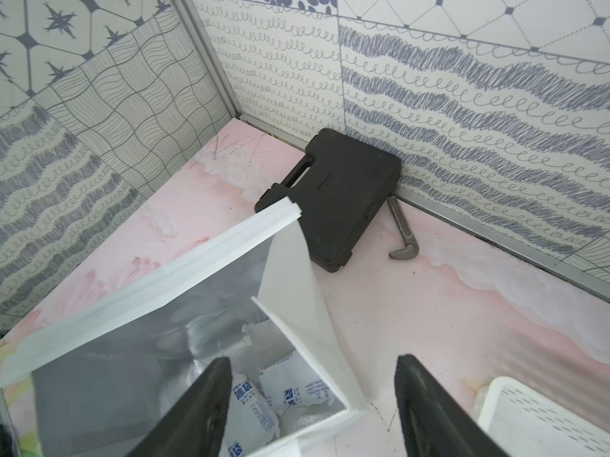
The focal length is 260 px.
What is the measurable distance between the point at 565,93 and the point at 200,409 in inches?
15.40

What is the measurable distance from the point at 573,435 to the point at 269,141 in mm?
678

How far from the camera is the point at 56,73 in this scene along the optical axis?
1.501ft

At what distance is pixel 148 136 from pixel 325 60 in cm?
45.9

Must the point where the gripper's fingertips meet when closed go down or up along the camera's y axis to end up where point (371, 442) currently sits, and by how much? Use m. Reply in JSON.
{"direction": "down", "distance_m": 0.215}

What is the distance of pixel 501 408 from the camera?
1.063 ft

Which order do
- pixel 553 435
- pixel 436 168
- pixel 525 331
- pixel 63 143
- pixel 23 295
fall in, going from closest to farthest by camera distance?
pixel 553 435
pixel 525 331
pixel 436 168
pixel 63 143
pixel 23 295

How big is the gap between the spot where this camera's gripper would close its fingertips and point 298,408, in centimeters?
32.2

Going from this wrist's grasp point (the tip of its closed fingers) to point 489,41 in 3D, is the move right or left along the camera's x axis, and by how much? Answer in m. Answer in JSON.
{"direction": "right", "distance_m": 0.194}

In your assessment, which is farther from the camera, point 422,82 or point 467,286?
point 467,286

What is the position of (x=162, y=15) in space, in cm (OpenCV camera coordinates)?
(-30.0, -42.1, 53.7)

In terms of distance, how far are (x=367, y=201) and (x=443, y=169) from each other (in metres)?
0.136

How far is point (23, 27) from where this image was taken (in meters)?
0.409

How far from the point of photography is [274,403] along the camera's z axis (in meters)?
0.368

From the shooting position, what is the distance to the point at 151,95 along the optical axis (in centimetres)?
58.9

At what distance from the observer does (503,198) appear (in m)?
0.390

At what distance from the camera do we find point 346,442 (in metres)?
0.347

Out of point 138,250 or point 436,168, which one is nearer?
point 436,168

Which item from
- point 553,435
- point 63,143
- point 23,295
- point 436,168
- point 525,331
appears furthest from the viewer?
point 23,295

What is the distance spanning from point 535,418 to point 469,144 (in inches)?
13.20

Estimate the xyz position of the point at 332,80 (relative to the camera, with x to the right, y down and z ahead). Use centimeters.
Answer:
(4.9, -24.3, 44.4)

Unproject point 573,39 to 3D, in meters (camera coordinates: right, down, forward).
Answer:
(0.246, -0.161, 0.224)

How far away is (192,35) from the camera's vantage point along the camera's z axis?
58.7cm

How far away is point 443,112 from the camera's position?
0.353 meters

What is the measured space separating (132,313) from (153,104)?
1.884 feet

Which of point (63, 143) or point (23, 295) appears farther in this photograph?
point (23, 295)

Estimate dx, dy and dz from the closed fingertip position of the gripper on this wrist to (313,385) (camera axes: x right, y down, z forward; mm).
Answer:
(10, 150, 257)
